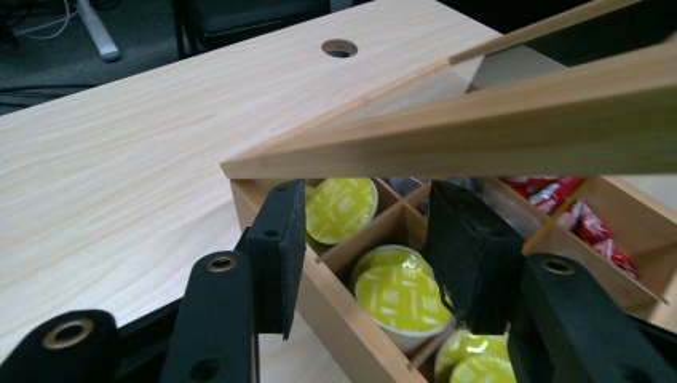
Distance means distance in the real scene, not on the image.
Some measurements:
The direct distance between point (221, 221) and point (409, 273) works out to 162 mm.
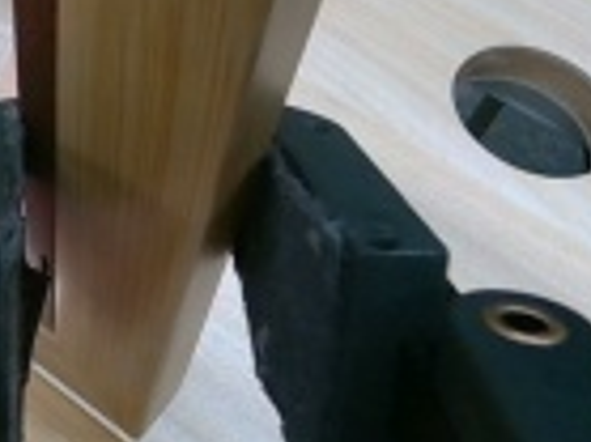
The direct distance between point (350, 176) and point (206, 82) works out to 19 mm.
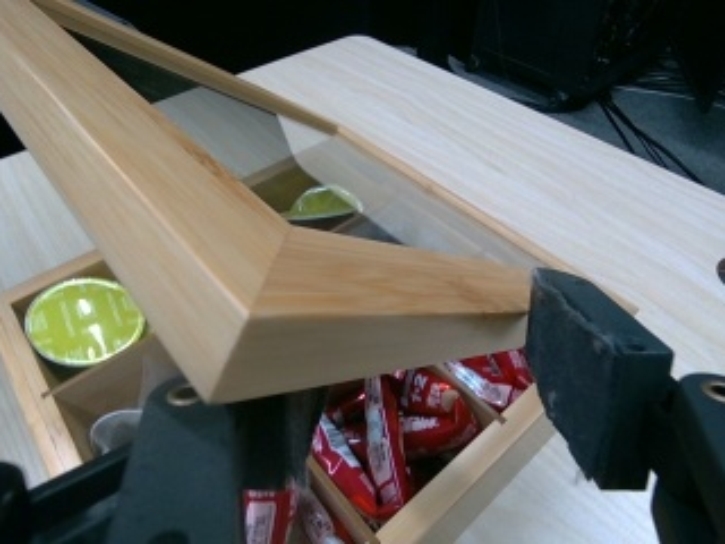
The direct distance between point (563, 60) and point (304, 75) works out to 1356 mm.
